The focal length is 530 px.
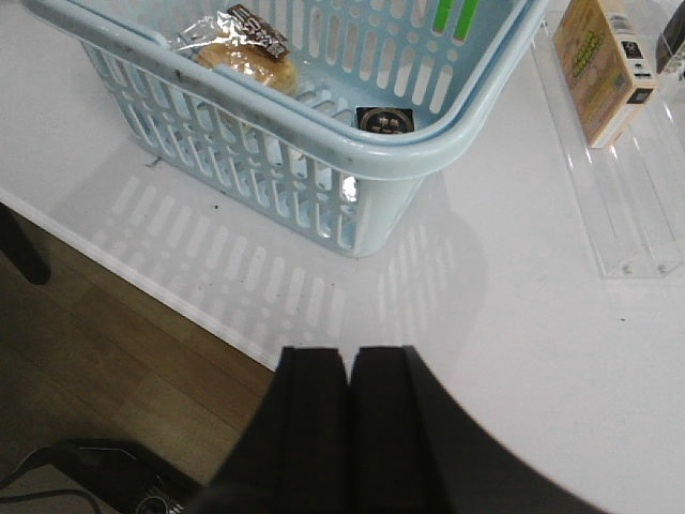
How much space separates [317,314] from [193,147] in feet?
0.538

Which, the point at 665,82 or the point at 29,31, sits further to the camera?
the point at 29,31

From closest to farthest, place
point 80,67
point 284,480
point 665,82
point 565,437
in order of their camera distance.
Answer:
point 284,480
point 565,437
point 665,82
point 80,67

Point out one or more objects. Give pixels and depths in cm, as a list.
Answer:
- bread (252, 59): 47.9 cm
- tissue (384, 121): 48.3 cm

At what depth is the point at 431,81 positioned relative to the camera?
0.474m

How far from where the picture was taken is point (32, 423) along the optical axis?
1.047m

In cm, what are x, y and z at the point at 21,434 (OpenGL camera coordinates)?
(-62.0, -37.0, -103.7)

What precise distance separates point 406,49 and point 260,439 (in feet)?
1.441

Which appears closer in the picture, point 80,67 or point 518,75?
point 80,67

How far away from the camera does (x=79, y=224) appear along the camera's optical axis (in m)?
0.450

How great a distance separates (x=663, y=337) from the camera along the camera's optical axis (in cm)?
43.4

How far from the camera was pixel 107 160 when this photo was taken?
0.484m

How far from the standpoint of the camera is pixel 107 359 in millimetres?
1119

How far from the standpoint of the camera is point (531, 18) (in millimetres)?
332

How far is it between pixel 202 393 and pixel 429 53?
2.883 feet

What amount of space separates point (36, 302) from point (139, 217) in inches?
34.64

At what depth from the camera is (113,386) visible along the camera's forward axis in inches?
43.08

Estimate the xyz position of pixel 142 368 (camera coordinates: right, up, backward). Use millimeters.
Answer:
(-413, -262, -1115)
